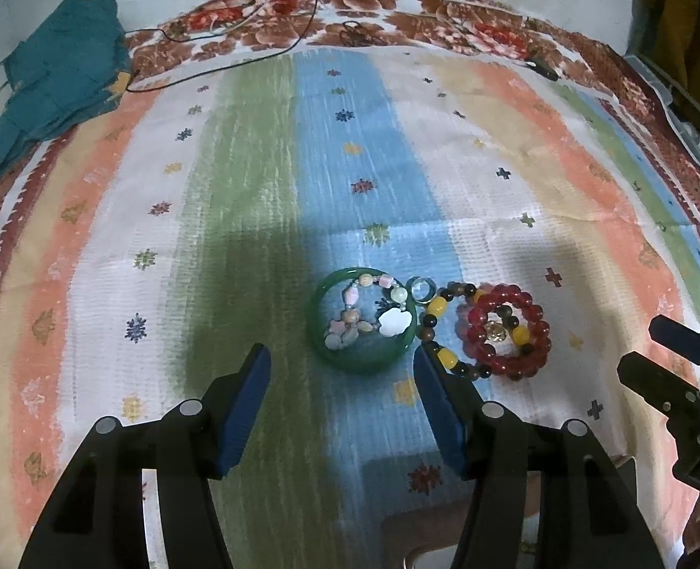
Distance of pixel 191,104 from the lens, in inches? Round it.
Around 13 inches.
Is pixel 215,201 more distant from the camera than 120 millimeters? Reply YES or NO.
YES
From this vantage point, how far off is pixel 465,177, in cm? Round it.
It's about 26 centimeters away.
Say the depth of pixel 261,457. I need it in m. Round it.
It's about 0.15 meters away.
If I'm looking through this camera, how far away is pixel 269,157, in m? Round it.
Around 0.27 meters.
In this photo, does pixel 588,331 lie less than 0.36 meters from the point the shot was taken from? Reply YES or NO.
YES
